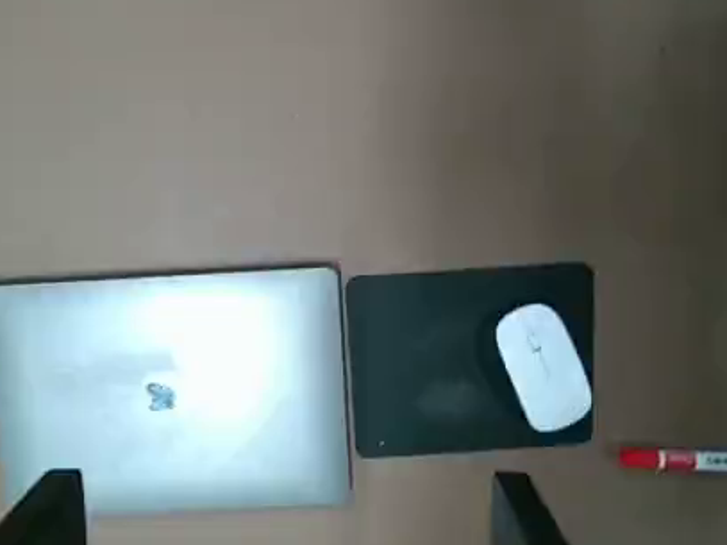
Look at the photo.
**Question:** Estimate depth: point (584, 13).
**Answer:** Maybe 54.8 cm.

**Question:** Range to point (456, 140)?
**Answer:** The camera is 56.3 cm from point (456, 140).

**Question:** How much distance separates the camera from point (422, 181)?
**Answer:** Close to 56.8 cm.

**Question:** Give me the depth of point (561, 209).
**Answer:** It's 57.9 cm away.

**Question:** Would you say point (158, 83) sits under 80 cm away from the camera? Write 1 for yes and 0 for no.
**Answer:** 1

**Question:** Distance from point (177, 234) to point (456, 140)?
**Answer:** I get 24.1 cm.

